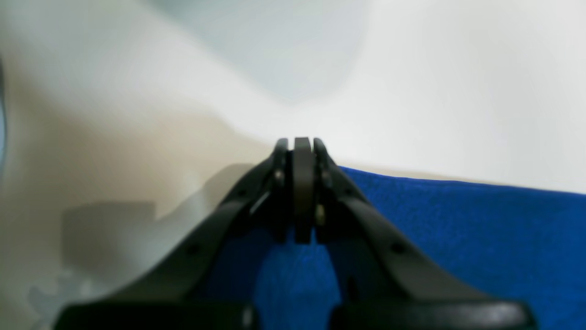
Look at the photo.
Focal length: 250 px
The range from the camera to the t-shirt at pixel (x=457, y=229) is 7.1 inches.
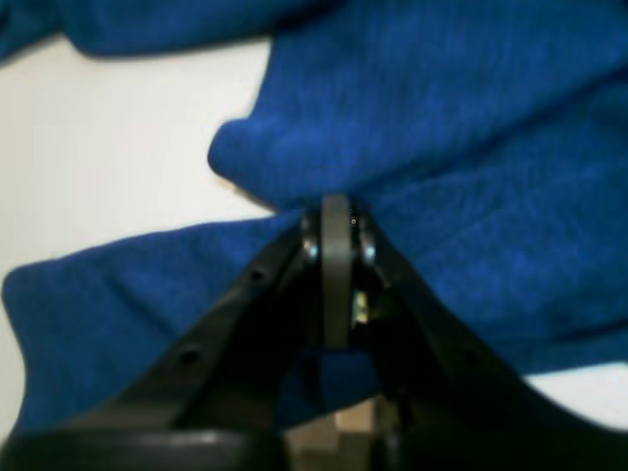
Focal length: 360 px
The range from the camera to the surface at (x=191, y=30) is 6.6 inches.
